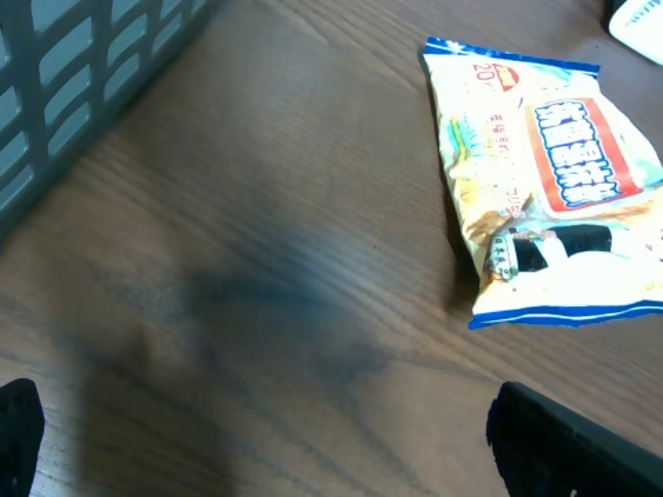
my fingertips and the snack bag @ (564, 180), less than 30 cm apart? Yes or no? yes
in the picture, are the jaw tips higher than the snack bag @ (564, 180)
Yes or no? no
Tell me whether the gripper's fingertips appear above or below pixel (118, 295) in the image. below
